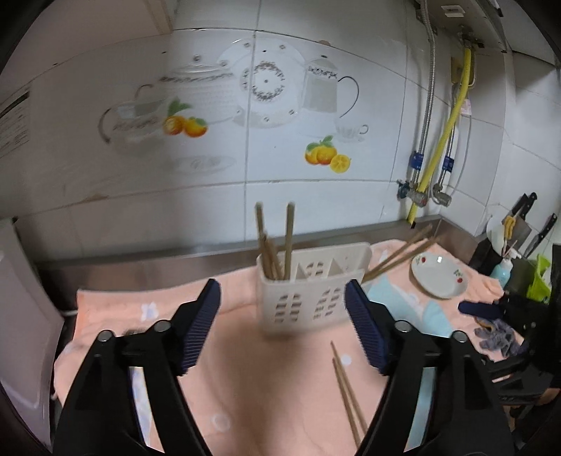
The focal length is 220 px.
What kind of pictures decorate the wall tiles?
Kitchenware and orange fruit
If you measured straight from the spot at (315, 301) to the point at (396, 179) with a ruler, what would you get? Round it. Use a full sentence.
The 3D distance between the spot at (315, 301) and the point at (396, 179) comes to 35 centimeters.
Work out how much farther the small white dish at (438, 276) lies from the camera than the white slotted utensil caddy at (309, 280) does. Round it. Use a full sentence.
With the white slotted utensil caddy at (309, 280) set to zero depth, the small white dish at (438, 276) sits at 20 centimeters.
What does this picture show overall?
Black gripper fingers reach over a cloth-covered kitchen counter with a white container of sticks, a small dish and a tiled wall behind.
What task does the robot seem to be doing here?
It seems to be sorting chopsticks or similar sticks into a container.
